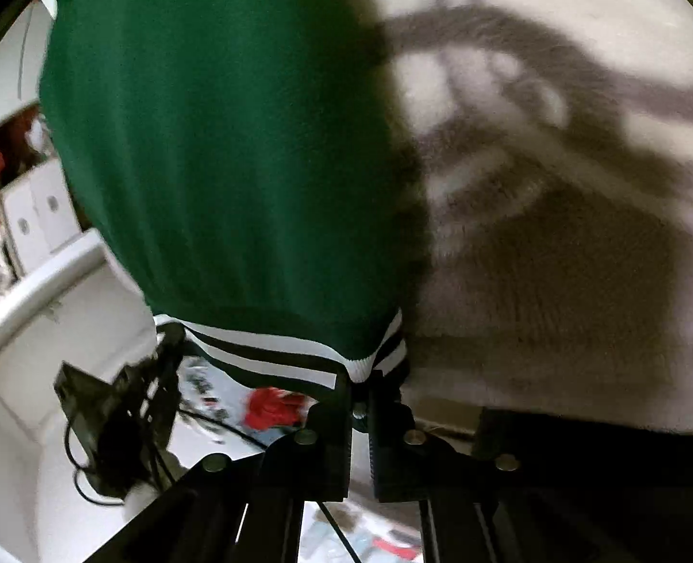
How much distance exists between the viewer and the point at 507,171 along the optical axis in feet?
0.246

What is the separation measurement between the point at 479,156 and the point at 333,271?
0.059 meters

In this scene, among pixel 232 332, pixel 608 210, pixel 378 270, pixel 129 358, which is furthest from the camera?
pixel 129 358

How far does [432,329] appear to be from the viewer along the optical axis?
0.409ft

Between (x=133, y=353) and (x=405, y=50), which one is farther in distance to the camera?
(x=133, y=353)

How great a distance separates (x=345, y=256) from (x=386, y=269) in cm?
1.6

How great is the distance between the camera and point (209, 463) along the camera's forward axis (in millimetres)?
64

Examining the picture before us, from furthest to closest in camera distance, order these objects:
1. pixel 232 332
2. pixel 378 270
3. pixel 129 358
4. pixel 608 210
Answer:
pixel 129 358, pixel 232 332, pixel 378 270, pixel 608 210

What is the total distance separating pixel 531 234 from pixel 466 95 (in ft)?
0.155

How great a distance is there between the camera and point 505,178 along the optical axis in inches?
3.00

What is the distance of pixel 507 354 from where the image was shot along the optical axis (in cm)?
10.7

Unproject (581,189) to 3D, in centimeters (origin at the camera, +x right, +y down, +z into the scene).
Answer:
(6.7, -2.8, 6.3)

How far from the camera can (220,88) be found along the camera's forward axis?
75 millimetres

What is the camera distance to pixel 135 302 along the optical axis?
225.9 centimetres

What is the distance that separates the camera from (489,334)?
0.108 meters

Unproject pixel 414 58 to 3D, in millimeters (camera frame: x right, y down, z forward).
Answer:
(18, -65, 67)

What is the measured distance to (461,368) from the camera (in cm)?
12.7

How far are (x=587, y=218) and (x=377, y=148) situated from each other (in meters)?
0.068

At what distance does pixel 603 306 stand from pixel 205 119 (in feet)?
0.500

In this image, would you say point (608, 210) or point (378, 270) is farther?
point (378, 270)

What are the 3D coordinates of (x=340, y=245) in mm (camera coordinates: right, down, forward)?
(-2, -11, 94)

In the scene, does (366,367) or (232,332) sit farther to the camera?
(232,332)

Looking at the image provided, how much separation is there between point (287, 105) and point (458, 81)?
1.88 inches
